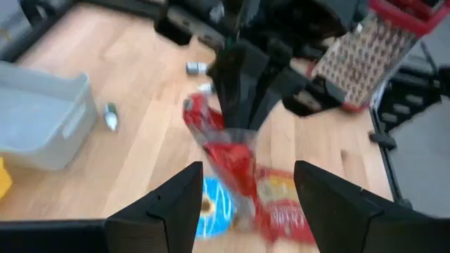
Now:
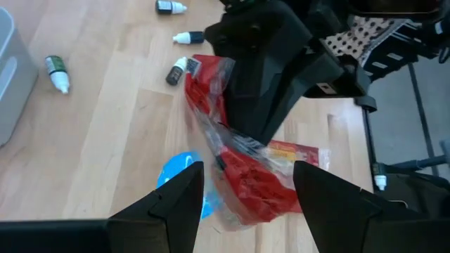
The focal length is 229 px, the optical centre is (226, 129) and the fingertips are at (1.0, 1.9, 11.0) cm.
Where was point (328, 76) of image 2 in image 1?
[293, 85]
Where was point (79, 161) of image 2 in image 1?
[115, 182]
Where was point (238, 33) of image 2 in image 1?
[223, 65]
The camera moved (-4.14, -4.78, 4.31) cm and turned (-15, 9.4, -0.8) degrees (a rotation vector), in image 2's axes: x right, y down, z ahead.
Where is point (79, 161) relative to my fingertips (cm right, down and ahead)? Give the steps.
Same point in image 1: (115, 182)
Lens distortion: small
Corrected for the turn = (115, 182) rotated by (15, -9.4, 0.8) degrees = (67, 121)
Parallax in y = 121 - 161 = -40 px
Pixels from centre = 121 - 129 = -8 px
Depth = (focal length * move down - pixels from centre * move ahead) / parallax = (229 * (-4.78) - (-8) * 4.31) / (-40) = (-1094.62 - (-34.48)) / (-40) = -1060.14 / (-40) = 26.5 cm
Right of the camera ~ -17.4 cm
Down from the camera ~ 3.8 cm
Offset = (right, down, depth) - fingertips = (-17.4, 3.8, 26.5) - (1.0, 1.9, 11.0) = (-18.4, 1.9, 15.5) cm
Would the fingertips close on that exact spot? no
